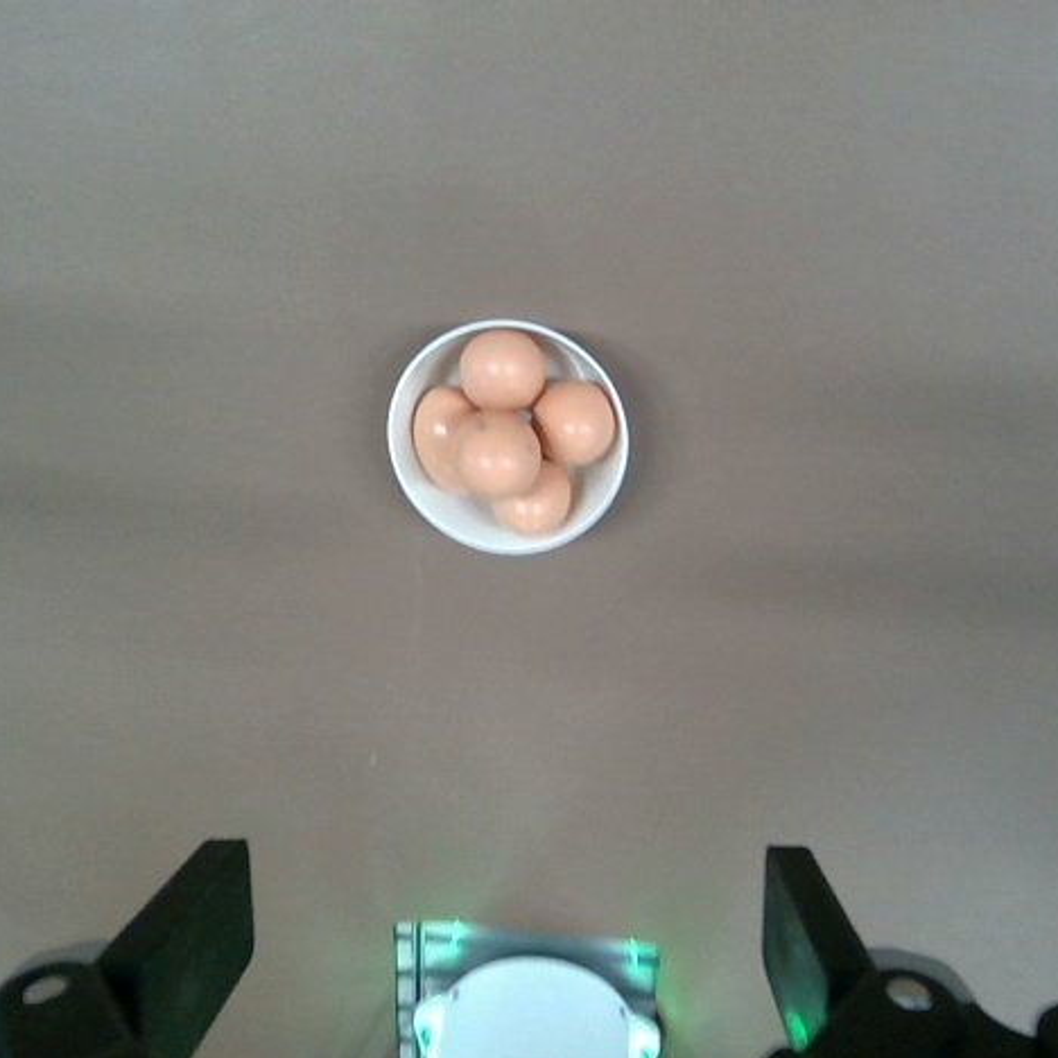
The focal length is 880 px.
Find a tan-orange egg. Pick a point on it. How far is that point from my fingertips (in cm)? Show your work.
Where the fingertips would meet: at (515, 864), depth ≈ 16.4 cm
Tan-orange egg: at (500, 453), depth ≈ 41.1 cm
Forward = object depth - fingertip depth = 41.1 - 16.4 = 24.7 cm
Right of the fingertips ≈ -2.3 cm
Down from the fingertips ≈ -10.3 cm
Distance = sqrt(forward^2 + right^2 + down^2) = sqrt(24.7^2 + (-2.3)^2 + (-10.3)^2) = 26.9 cm
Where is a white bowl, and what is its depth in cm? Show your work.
Location: (464, 518)
Edge pixels: (387, 436), (627, 436)
Apparent span = 627 - 387 = 240 px
Physical span ≈ 12.0 cm
Distance = focal length * physical span / apparent span = 880 * 12.0 / 240 = 44.0 cm
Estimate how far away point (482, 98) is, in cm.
40.7
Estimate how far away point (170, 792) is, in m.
0.598
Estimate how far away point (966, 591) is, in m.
0.498
